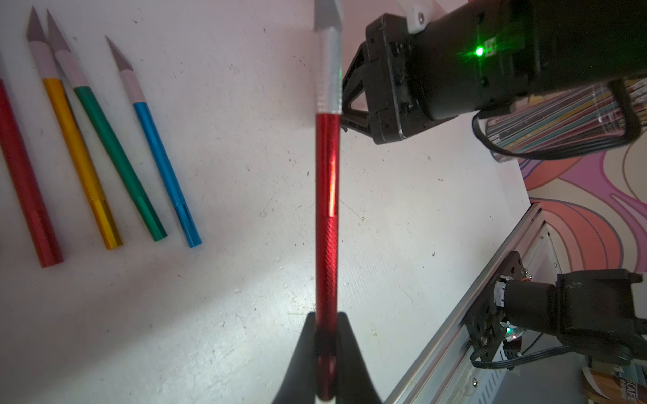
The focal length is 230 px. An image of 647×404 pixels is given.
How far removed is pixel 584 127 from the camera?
323mm

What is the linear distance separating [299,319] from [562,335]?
322mm

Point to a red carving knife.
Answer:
[327, 209]

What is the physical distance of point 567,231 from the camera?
496 millimetres

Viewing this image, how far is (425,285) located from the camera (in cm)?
27.0

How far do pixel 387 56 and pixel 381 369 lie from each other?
0.25 m

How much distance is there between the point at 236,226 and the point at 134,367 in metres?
0.09

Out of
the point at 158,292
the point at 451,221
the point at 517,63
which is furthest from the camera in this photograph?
the point at 451,221

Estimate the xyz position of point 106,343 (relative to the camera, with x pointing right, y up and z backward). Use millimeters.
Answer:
(-120, -75, -124)

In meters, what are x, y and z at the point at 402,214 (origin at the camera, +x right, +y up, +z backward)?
(0.092, -0.018, -0.266)

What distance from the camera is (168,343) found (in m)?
0.14

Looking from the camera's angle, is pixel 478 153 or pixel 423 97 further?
pixel 478 153

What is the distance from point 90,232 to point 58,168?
3.6 centimetres

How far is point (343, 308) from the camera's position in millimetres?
206

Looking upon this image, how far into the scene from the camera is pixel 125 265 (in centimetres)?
13.2

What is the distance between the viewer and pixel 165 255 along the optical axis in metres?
0.14

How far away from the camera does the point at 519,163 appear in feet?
1.71

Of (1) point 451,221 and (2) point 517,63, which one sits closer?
(2) point 517,63
